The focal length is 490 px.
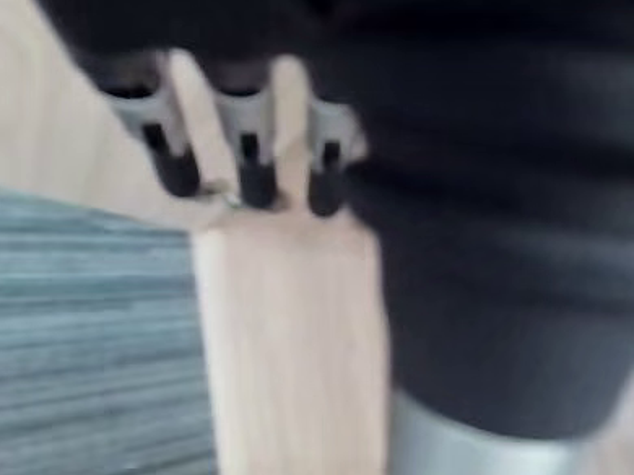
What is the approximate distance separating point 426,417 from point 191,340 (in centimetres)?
60.0

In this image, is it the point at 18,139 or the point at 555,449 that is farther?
the point at 18,139

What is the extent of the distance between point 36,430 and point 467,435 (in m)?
0.576

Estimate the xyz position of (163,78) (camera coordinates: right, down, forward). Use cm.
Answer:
(-3.5, -3.5, 11.7)

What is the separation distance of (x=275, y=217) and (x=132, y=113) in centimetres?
46.7

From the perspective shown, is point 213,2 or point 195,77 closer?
point 213,2

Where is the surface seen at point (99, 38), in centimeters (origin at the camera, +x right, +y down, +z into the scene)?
(-3.1, -2.8, 7.5)

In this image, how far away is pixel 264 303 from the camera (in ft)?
2.040

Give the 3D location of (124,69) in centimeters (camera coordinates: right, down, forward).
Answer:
(-3.7, -3.2, 10.1)

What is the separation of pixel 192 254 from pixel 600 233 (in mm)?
647

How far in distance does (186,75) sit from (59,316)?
356mm

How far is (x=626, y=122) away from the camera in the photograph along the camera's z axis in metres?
0.042

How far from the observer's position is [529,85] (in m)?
0.044

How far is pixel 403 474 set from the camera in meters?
0.067

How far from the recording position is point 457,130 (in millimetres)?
49

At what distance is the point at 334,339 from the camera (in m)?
0.659

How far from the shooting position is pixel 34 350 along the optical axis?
1.742 feet

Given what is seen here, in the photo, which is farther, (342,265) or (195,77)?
(342,265)

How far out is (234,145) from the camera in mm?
145

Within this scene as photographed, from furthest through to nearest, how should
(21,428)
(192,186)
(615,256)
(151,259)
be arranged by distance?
(151,259) > (21,428) > (192,186) > (615,256)

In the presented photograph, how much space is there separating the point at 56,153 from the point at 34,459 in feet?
1.034

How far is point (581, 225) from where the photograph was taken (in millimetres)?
47

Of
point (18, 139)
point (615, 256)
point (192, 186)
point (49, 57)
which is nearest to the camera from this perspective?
point (615, 256)
